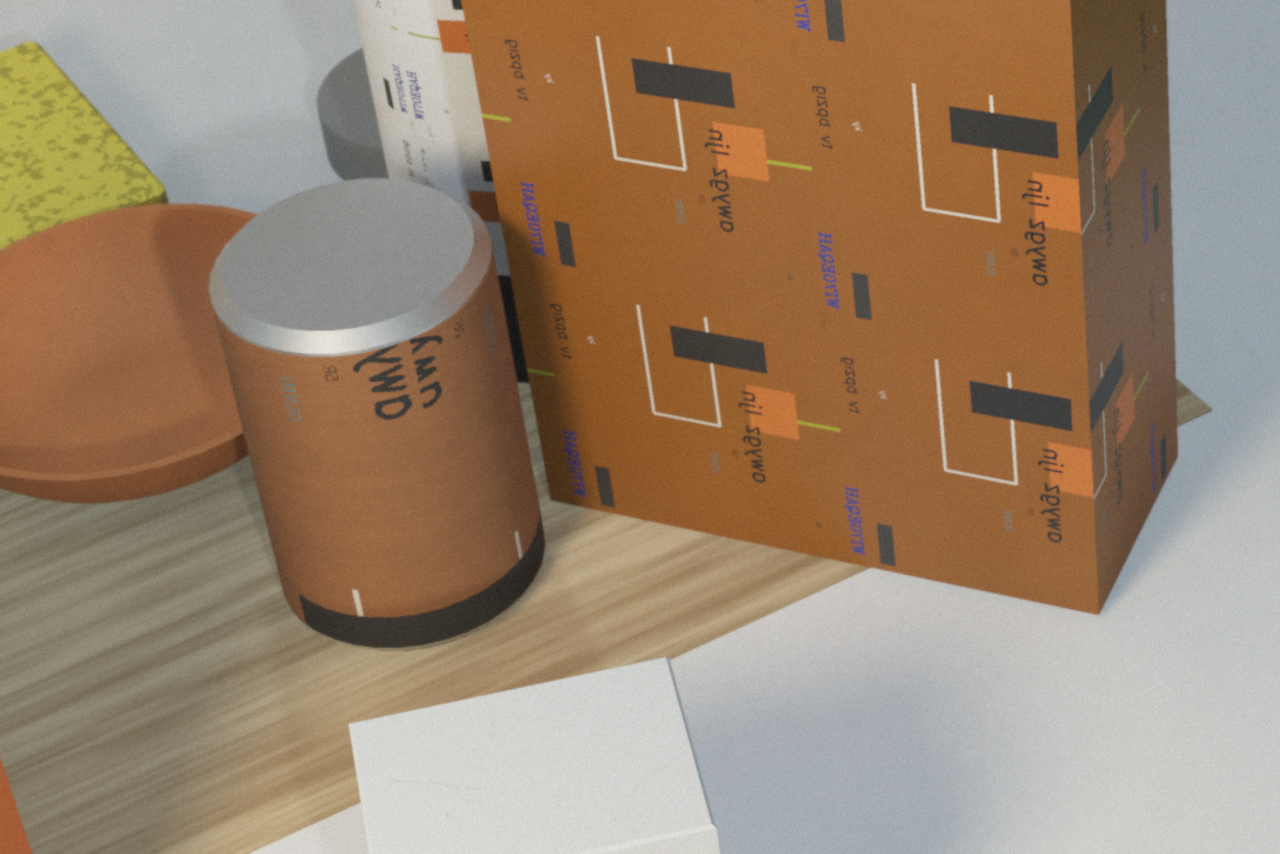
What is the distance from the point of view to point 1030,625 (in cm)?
90.5

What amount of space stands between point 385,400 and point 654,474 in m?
0.10

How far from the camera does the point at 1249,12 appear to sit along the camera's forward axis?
3.669 ft

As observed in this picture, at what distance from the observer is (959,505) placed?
0.90 metres

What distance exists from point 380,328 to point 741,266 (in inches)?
3.74

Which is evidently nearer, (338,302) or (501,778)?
(501,778)

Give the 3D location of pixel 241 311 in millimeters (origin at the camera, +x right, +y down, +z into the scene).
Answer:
(-101, -29, 868)

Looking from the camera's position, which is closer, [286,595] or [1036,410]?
[1036,410]

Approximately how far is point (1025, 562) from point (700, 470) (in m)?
0.09

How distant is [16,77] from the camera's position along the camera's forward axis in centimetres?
112.6

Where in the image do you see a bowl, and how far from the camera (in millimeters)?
[116, 356], 1038 millimeters

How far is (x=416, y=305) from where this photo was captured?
861 mm

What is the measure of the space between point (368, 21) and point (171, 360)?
13.8 centimetres

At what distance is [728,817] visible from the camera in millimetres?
864

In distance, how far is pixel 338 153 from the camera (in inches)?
43.25

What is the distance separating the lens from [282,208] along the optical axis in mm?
901

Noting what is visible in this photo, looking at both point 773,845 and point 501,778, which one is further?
point 773,845

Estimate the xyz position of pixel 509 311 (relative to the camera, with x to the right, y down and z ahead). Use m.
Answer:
(-0.038, -0.034, 0.994)
